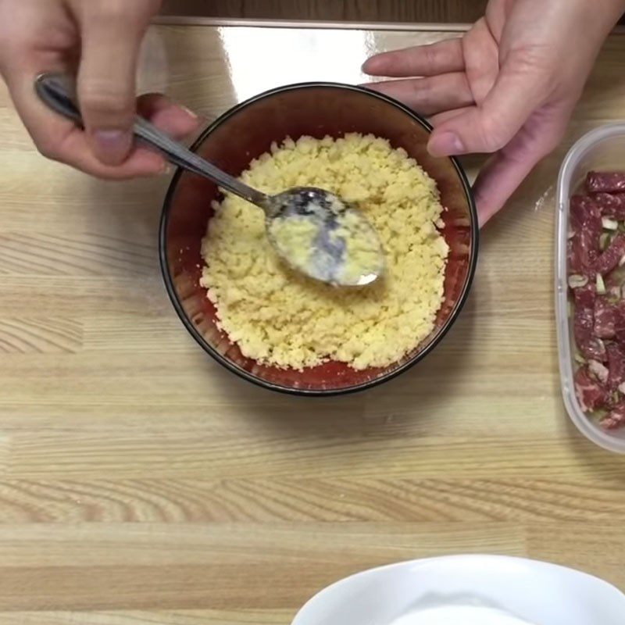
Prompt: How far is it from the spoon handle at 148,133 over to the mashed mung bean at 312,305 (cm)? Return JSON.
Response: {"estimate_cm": 11.8}

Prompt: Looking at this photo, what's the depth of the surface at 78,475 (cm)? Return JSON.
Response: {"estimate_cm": 59.8}

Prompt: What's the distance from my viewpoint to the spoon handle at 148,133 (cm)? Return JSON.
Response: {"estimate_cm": 52.9}

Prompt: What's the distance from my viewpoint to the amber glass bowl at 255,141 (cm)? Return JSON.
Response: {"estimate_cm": 60.0}

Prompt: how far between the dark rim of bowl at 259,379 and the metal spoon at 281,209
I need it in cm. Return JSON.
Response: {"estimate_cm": 8.2}

